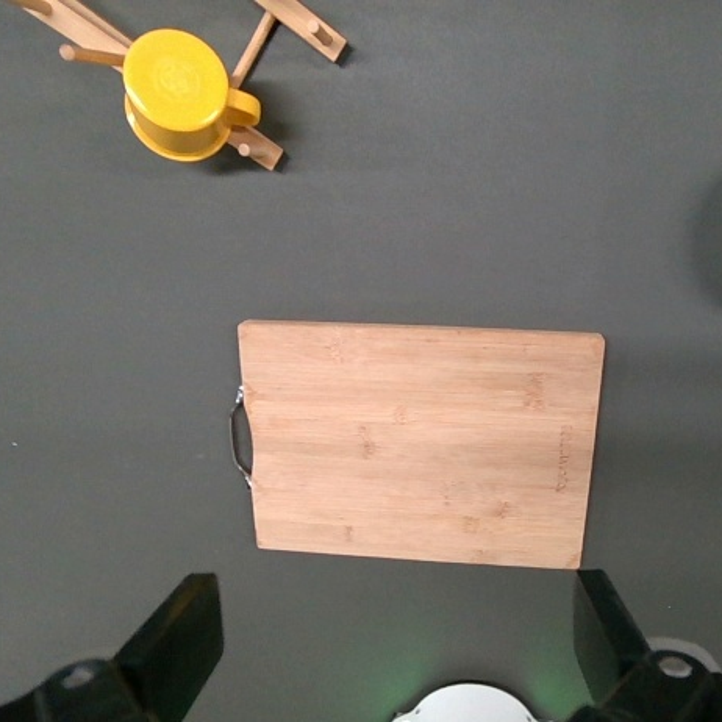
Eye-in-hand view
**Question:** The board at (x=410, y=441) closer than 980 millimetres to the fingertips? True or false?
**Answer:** true

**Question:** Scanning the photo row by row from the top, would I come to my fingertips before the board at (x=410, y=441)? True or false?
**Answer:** false

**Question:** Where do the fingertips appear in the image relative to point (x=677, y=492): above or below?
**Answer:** below

